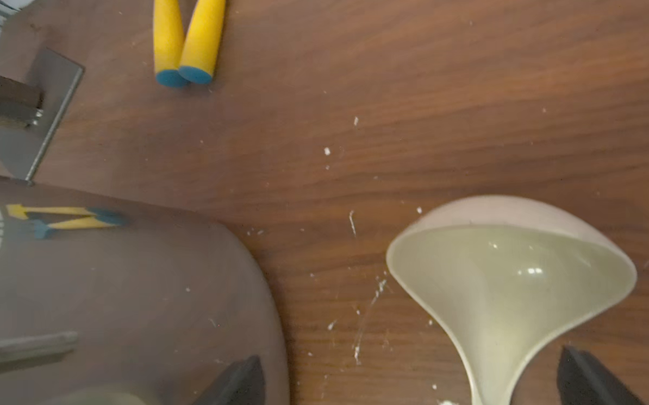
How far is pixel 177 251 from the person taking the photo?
216 mm

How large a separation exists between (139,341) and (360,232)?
4.50 inches

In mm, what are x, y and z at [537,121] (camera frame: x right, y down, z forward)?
(110, -38, 169)

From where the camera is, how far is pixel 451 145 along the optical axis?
0.641ft

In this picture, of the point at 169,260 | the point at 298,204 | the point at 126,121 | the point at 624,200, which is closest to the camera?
the point at 624,200

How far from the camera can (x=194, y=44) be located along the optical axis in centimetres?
32.8

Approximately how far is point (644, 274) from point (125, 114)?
44.8cm

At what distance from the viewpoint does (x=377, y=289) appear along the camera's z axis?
0.683 ft

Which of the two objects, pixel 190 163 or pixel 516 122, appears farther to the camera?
pixel 190 163

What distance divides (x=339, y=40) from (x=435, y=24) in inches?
2.93

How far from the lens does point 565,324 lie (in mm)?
144

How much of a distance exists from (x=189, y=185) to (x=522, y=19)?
0.275 m

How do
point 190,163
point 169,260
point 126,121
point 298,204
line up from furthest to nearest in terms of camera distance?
point 126,121, point 190,163, point 298,204, point 169,260

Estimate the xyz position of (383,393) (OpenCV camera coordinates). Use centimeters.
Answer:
(3.3, 9.2, 19.7)

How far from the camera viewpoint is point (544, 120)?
0.547ft

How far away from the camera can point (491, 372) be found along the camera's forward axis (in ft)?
0.522

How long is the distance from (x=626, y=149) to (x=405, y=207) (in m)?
0.113

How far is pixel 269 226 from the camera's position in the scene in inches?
10.50

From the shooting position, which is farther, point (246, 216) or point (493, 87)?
point (246, 216)

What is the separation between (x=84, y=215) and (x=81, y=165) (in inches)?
11.17

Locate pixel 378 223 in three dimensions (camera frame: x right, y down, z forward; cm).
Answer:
(3.3, 1.1, 21.5)

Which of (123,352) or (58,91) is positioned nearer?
(123,352)

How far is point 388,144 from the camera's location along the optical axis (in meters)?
0.220
